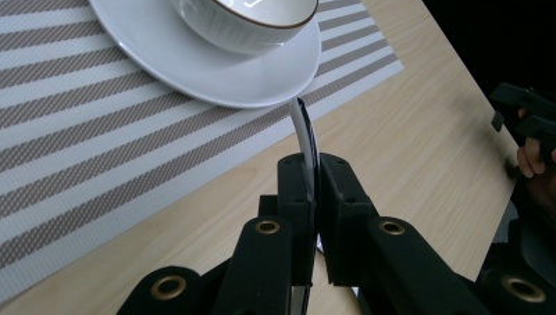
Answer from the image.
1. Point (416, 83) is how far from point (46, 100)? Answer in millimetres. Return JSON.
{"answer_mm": 394}
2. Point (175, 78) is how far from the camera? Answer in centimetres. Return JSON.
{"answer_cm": 21.1}
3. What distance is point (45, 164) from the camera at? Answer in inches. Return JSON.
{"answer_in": 6.8}
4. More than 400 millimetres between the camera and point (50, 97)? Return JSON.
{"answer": false}
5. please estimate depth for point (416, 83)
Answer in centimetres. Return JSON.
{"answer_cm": 39.8}
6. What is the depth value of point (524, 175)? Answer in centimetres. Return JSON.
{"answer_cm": 44.0}
